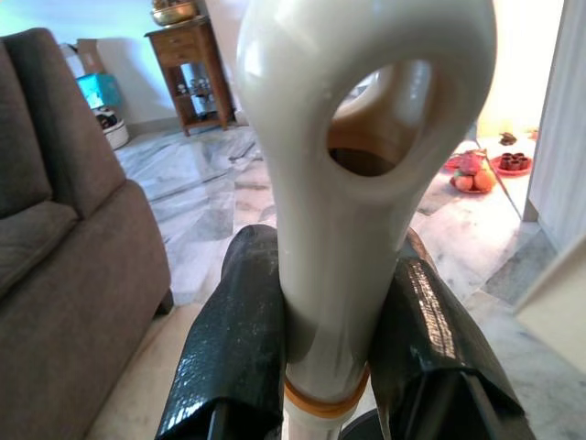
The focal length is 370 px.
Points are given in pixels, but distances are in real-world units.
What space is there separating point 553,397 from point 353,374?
89.3 cm

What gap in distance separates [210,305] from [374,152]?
0.04m

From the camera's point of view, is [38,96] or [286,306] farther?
[38,96]

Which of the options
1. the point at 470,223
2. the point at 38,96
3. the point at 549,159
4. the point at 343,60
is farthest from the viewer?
the point at 470,223

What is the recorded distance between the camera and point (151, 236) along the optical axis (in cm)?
101.3

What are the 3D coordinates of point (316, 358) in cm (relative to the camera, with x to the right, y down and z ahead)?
(0.4, 2.9, 7.8)

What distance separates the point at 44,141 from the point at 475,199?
4.317 ft

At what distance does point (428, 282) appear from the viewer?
0.228ft

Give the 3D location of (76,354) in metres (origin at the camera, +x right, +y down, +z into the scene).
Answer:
(-0.459, 0.284, 0.780)

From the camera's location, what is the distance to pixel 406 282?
0.07 metres

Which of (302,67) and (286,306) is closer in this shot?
(302,67)

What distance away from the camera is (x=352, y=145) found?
0.06 meters

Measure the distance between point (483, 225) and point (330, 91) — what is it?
52.00 inches

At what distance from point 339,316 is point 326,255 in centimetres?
1.5

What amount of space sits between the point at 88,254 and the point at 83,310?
0.12m

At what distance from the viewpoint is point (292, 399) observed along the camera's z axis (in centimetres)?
9.1

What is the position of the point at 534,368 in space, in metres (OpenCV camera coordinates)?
(0.511, 0.322, 0.795)

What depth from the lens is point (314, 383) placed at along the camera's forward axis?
85 millimetres

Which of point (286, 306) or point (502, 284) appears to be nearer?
point (286, 306)

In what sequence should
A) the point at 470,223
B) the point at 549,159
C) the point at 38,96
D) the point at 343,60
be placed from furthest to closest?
1. the point at 470,223
2. the point at 549,159
3. the point at 38,96
4. the point at 343,60

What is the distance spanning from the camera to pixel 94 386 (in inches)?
32.15

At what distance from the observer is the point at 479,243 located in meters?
1.16

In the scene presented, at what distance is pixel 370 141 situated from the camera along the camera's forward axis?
0.209 feet
